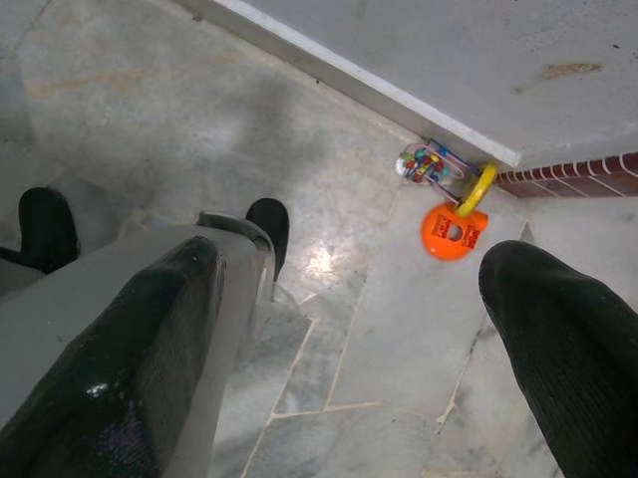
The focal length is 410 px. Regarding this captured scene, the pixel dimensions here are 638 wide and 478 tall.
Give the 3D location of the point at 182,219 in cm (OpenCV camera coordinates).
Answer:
(-21.1, -2.3, 62.1)

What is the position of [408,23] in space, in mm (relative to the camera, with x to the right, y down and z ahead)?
(83, -199, 380)

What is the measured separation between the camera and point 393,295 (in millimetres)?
650

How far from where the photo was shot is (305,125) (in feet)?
2.04

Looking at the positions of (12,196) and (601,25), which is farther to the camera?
(12,196)

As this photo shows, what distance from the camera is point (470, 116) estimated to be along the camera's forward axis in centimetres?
50.1

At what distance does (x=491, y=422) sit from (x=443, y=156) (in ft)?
1.49

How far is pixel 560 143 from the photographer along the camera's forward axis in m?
0.46

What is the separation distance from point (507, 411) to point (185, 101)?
0.73 meters

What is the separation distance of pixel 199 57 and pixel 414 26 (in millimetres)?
357

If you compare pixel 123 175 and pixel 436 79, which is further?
pixel 123 175

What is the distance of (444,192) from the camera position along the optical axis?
0.63 meters

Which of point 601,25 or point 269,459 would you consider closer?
point 601,25

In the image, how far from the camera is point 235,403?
0.64 m

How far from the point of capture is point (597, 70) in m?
0.32

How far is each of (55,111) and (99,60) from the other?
10.1cm

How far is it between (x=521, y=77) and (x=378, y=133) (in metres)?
0.27

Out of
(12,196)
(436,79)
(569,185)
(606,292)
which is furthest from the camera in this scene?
(12,196)

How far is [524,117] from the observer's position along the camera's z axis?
43.6 centimetres

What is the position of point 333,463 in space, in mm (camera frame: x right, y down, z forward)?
(22, 379, 664)

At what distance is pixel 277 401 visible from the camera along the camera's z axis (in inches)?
25.53

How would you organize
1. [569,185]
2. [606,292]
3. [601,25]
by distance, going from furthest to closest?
[569,185] → [601,25] → [606,292]

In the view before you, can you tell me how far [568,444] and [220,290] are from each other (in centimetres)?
8.4
